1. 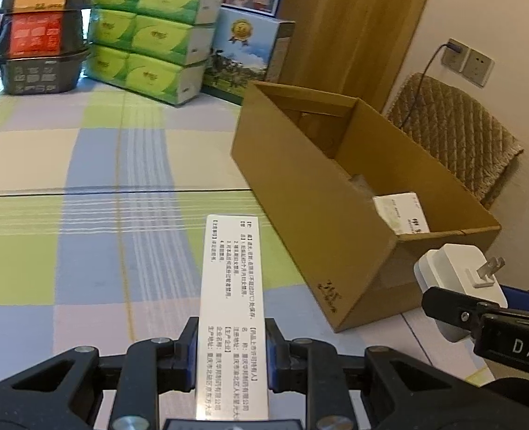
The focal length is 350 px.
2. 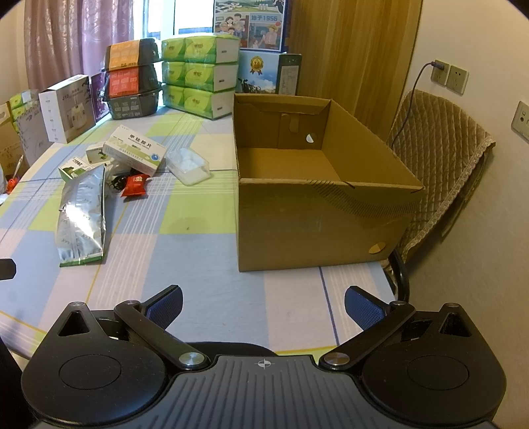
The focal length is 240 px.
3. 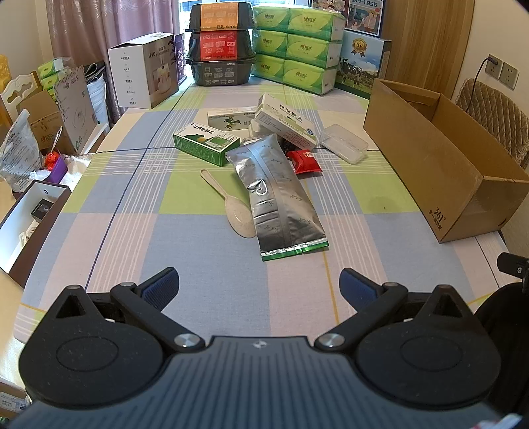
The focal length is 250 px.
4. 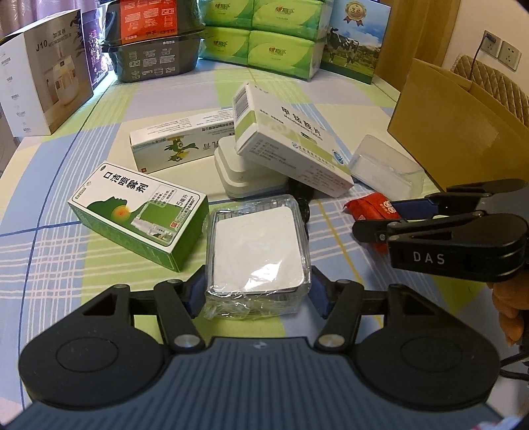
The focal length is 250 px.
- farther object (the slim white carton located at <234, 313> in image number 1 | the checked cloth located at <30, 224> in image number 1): the checked cloth
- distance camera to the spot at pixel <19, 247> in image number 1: 30.1 centimetres
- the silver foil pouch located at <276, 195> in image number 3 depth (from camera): 29.4 centimetres
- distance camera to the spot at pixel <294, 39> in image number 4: 36.8 centimetres
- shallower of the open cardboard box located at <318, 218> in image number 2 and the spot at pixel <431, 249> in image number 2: the open cardboard box located at <318, 218> in image number 2
